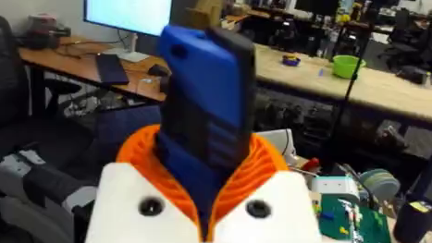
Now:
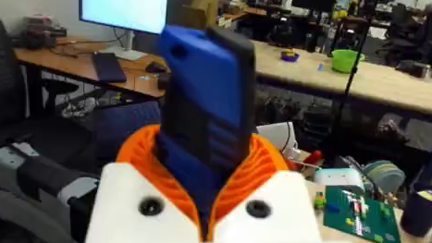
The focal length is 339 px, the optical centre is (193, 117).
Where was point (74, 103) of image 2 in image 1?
[76, 102]
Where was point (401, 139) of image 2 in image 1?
[400, 146]
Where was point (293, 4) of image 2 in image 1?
[297, 7]
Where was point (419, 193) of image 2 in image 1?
[411, 204]
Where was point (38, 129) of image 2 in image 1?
[39, 130]
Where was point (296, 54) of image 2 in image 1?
[297, 59]
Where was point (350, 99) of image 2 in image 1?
[349, 105]
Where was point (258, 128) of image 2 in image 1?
[257, 133]
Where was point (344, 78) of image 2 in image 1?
[344, 83]
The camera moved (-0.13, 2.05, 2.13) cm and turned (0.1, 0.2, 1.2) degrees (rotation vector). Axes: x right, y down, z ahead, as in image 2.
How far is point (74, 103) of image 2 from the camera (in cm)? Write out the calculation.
In image 1: (76, 102)
Lens distortion: small
Without the rotation = (76, 102) rotated by (-0.1, -0.2, -1.2) degrees = (74, 105)
Disparity in y = 105 - 103 = 2 px, too small to triangulate
Depth ≈ 327.5 cm
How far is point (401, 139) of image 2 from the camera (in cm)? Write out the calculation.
In image 1: (400, 146)
Lens distortion: small
Without the rotation = (400, 146) rotated by (-0.1, -0.2, -1.2) degrees = (399, 142)
Disparity in y = 142 - 139 = 3 px, too small to triangulate
Depth ≈ 225.6 cm
